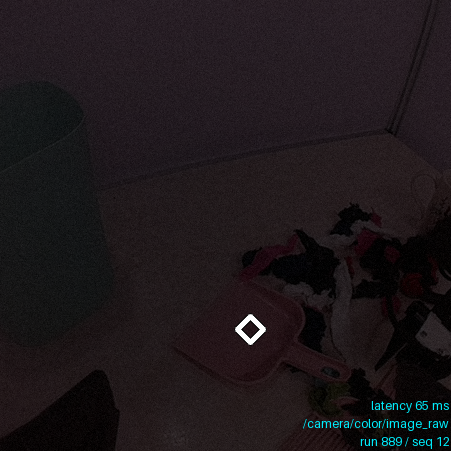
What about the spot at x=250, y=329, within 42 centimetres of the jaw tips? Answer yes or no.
yes
